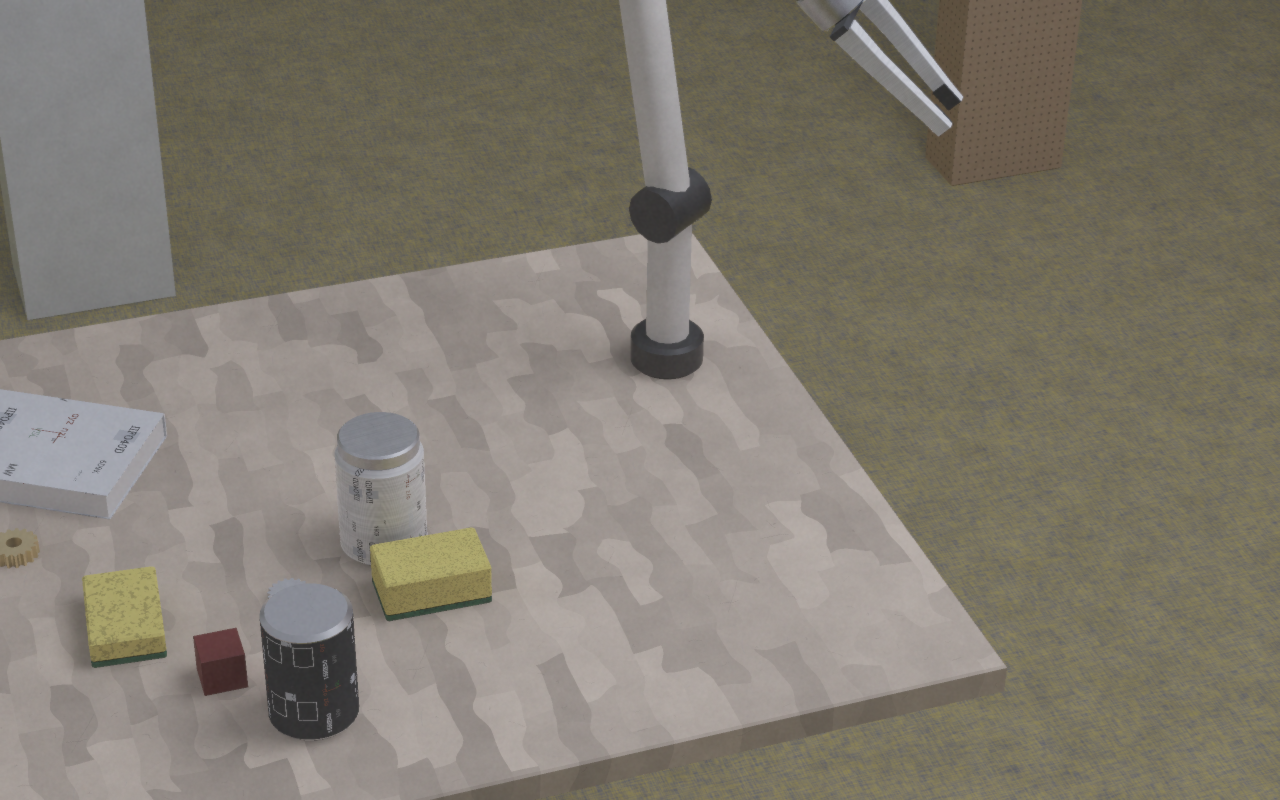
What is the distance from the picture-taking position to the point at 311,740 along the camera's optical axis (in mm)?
1989

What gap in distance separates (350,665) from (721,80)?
2761 mm

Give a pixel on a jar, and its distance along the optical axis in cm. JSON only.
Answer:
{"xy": [379, 482], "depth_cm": 212.2}

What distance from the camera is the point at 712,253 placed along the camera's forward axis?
406.2 cm

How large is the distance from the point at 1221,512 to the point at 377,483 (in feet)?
5.665

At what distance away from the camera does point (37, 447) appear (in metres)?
2.278

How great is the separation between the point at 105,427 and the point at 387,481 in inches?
13.40

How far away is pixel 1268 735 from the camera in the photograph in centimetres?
310.0

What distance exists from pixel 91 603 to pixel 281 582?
164 millimetres

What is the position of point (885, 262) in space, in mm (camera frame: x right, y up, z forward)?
(404, 226, 4046)

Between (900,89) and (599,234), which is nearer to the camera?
(900,89)

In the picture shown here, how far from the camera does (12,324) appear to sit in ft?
12.638

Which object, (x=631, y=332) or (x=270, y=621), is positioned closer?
(x=270, y=621)

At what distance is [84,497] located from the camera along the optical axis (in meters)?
2.227

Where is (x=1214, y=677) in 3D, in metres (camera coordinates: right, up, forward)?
(0.746, -0.360, 3.192)

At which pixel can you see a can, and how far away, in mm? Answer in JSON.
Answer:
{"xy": [310, 661], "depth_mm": 1940}

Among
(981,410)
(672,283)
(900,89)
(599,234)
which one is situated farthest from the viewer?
(599,234)

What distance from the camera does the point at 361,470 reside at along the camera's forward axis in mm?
2122

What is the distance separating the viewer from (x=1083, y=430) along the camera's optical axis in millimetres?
3653
